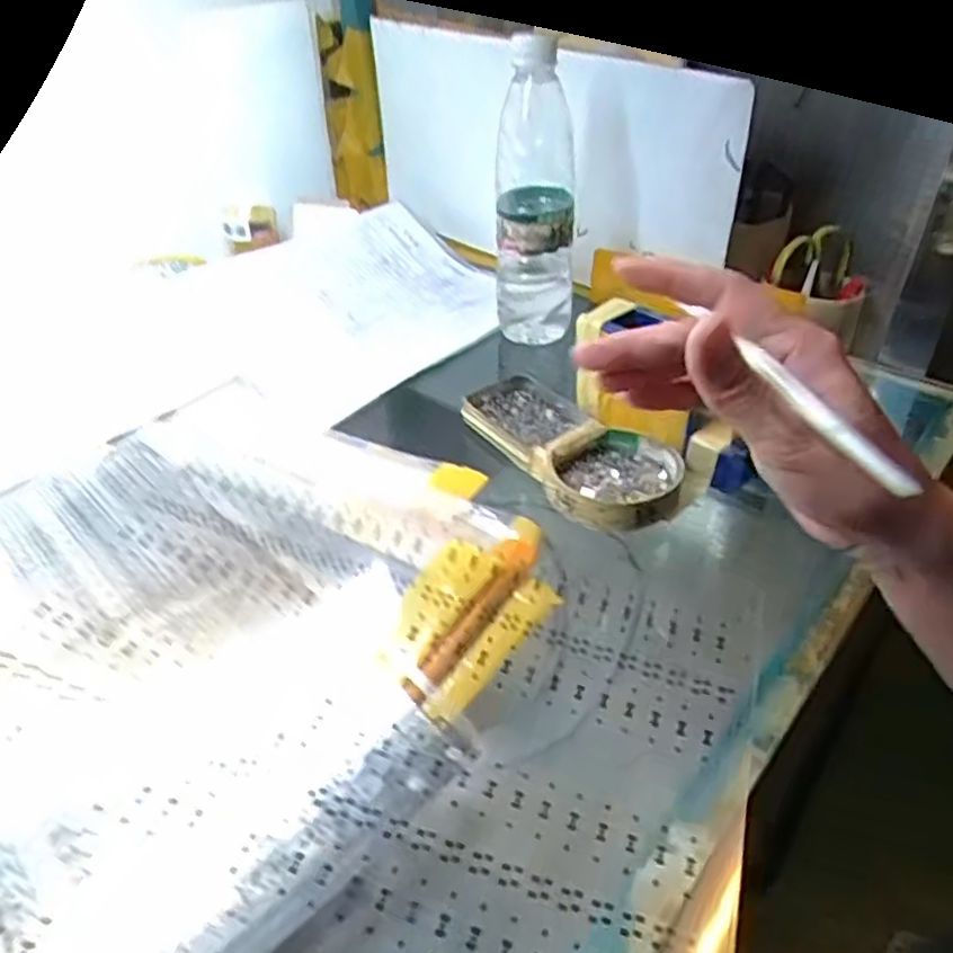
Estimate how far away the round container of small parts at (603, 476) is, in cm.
48.9
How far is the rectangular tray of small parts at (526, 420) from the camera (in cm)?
55.4
